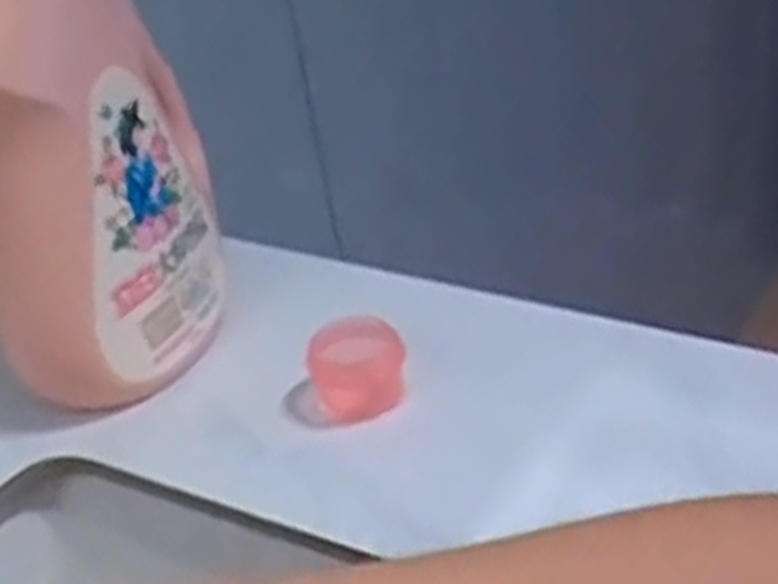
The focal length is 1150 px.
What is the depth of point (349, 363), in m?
0.484
